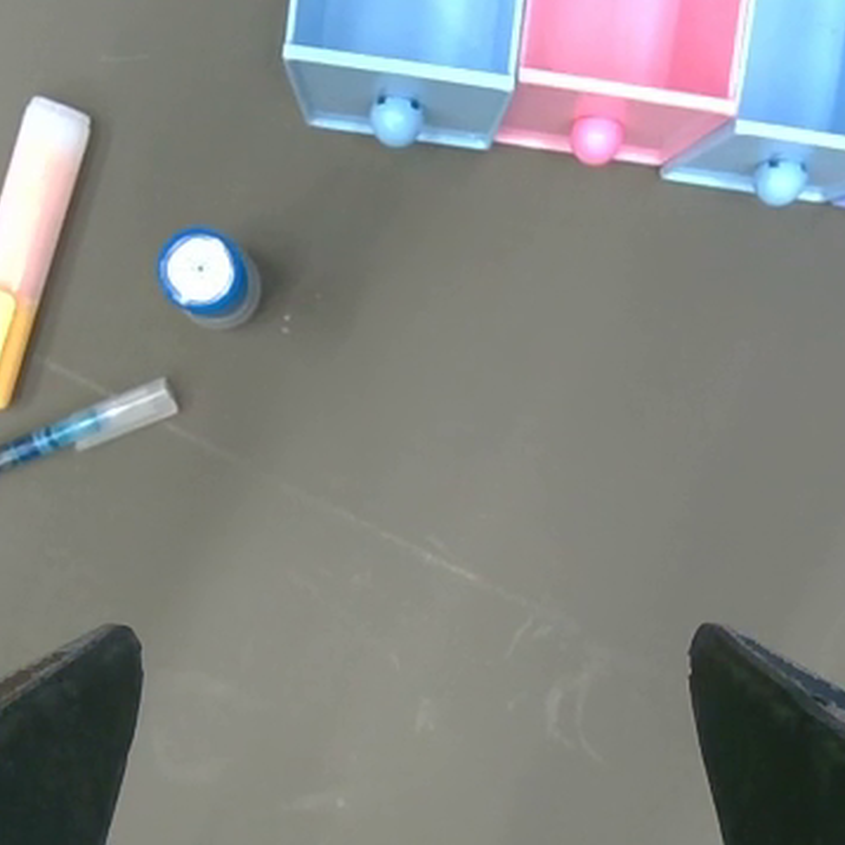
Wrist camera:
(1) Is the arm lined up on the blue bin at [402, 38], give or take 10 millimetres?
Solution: No.
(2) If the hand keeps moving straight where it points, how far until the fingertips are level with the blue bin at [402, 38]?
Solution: About 289 millimetres.
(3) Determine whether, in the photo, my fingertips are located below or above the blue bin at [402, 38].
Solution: Below.
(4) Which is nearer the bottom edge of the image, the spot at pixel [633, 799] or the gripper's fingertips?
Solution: The spot at pixel [633, 799].
